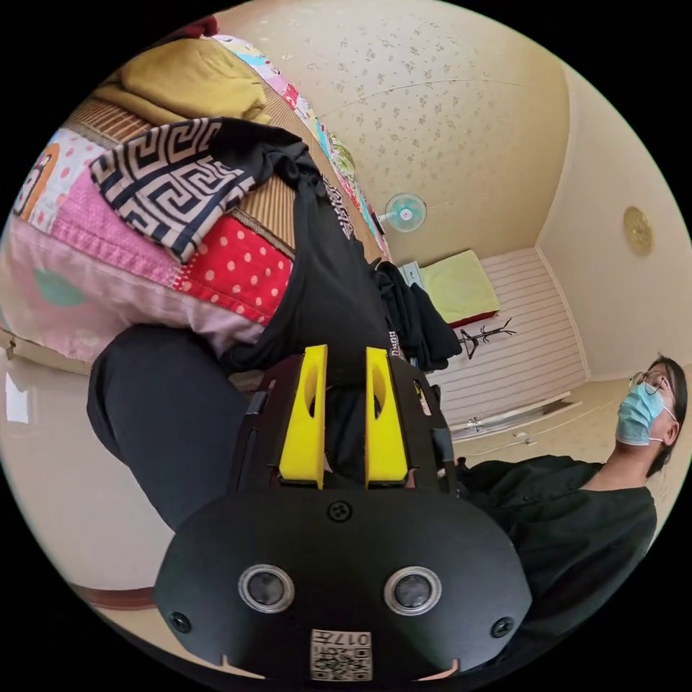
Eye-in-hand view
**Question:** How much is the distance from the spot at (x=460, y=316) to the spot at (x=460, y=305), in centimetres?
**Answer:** 15.0 cm

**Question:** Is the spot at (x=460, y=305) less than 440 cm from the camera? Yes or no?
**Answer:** Yes

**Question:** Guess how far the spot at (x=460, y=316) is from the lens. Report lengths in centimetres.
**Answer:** 256.4 cm

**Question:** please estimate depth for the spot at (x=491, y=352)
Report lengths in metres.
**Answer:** 2.591 m

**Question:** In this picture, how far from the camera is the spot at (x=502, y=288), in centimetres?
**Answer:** 263.0 cm

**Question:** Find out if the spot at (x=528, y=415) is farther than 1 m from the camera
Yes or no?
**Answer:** Yes

